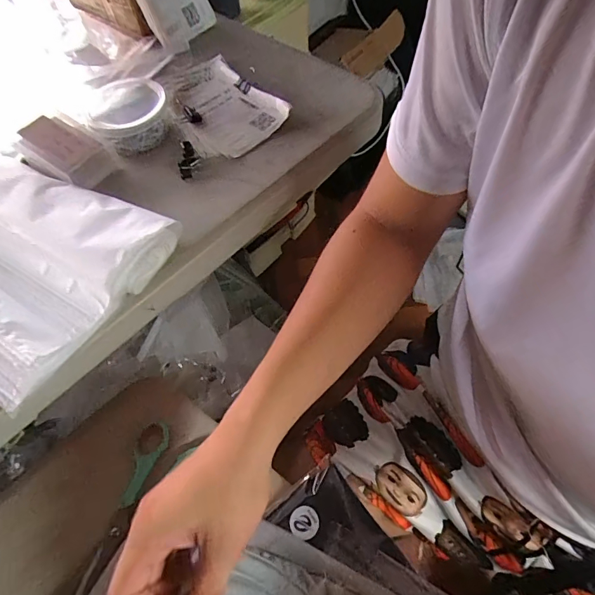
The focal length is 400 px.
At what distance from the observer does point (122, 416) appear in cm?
37.9

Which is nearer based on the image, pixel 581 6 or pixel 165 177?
pixel 581 6

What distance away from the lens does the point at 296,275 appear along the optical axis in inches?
52.79

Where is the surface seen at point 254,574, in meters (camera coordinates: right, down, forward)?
(-0.030, 0.191, 0.276)

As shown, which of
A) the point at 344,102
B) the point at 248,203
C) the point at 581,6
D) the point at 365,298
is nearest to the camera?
the point at 581,6

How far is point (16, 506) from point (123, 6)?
637 mm

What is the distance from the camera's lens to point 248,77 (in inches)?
20.55

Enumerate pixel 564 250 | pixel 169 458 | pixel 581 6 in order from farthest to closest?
pixel 169 458 > pixel 564 250 > pixel 581 6

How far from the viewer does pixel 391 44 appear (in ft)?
4.14

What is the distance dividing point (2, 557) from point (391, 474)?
375 mm

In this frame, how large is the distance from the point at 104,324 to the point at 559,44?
1.186ft

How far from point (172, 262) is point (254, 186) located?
0.410 feet

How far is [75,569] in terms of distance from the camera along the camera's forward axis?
32.2cm

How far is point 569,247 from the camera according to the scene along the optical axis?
228 millimetres

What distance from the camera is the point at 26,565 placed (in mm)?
327

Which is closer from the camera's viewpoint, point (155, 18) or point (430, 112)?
point (430, 112)

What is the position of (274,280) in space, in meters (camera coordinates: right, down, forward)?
(-0.076, -0.057, 1.313)

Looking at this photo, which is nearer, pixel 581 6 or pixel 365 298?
pixel 581 6

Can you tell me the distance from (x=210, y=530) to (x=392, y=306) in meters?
0.22

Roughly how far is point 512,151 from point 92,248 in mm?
325

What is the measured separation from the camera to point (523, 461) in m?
0.35

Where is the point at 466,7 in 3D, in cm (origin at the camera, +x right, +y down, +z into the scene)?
(8.6, -14.8, 20.4)

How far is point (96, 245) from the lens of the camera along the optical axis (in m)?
0.35
